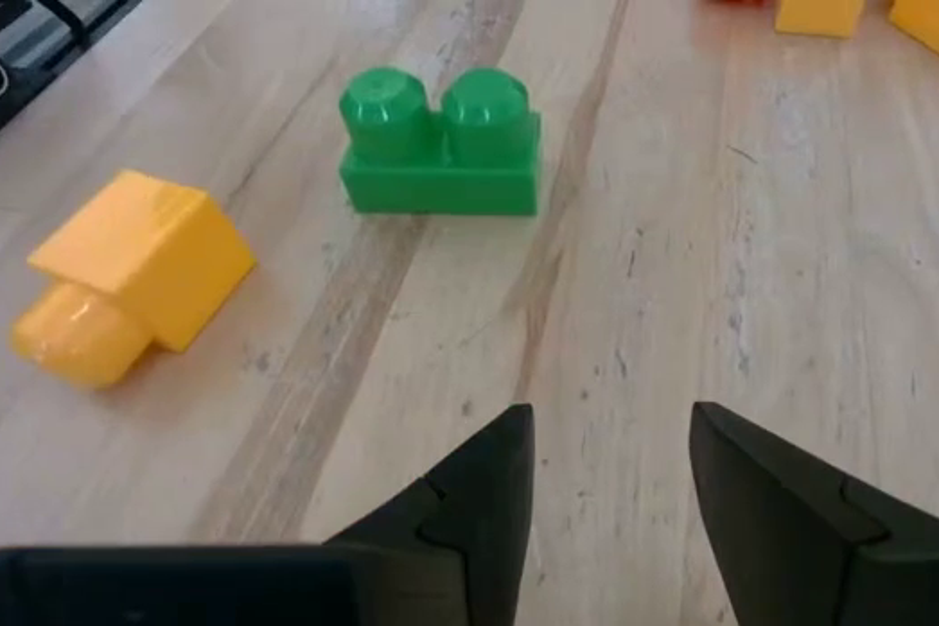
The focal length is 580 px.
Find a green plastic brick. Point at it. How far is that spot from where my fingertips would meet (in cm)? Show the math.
Where the fingertips would meet: at (610, 424), depth ≈ 10.9 cm
Green plastic brick: at (449, 160), depth ≈ 18.5 cm
Ahead = object depth − fingertip depth = 18.5 − 10.9 = 7.6 cm
Right of the fingertips ≈ -4.4 cm
Down from the fingertips ≈ -7.1 cm
Total distance = √(ahead² + right² + down²) = √(7.6² + (-4.4)² + (-7.1)²) = 11.3 cm
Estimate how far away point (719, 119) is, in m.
0.22
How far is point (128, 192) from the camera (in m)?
0.16
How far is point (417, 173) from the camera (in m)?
0.18
